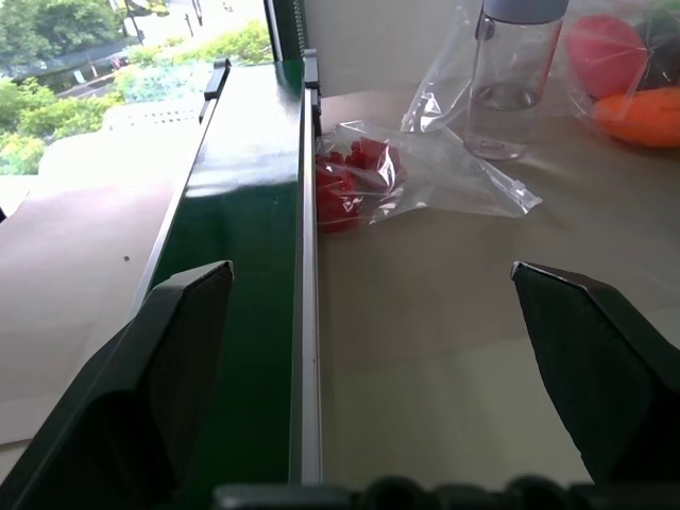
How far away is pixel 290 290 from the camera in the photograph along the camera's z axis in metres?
0.196

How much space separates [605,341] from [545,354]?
21 millimetres

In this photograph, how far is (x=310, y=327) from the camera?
0.592 feet

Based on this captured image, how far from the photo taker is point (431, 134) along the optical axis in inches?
15.63

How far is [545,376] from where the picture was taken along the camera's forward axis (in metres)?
0.088

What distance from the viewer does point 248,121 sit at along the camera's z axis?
0.330 m

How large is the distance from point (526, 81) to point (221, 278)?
0.320 meters

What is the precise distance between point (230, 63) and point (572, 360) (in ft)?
1.482

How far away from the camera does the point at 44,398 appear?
234 millimetres

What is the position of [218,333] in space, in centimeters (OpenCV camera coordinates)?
(-2.7, 1.7, 9.1)

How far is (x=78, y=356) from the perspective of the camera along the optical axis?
252mm

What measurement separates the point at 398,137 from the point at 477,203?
10.9 cm

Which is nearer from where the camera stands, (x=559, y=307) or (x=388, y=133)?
(x=559, y=307)

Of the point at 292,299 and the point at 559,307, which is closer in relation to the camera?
the point at 559,307

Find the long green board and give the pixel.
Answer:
(251,213)

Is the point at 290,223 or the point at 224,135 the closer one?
the point at 290,223

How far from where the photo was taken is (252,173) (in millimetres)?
272

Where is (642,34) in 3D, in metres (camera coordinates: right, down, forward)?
(0.246, -0.180, 0.334)
